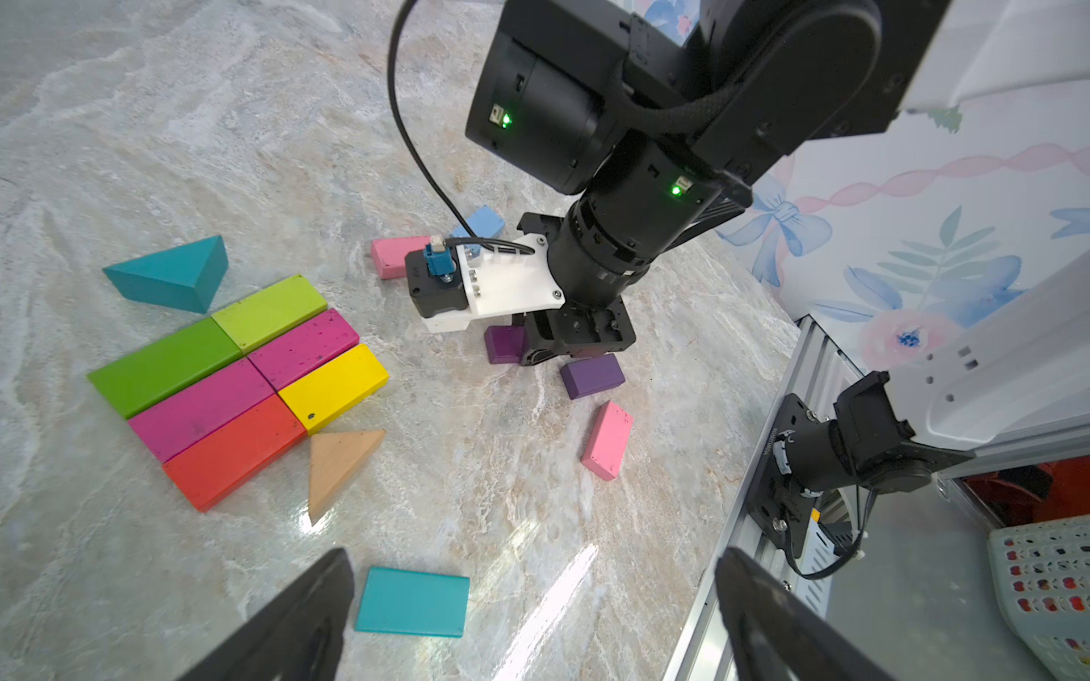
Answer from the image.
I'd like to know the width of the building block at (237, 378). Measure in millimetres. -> 29 millimetres.
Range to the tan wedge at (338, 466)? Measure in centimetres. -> 22.1 centimetres.
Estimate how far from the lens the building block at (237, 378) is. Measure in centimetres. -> 22.9 centimetres.
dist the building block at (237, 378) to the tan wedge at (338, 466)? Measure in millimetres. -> 81 millimetres.
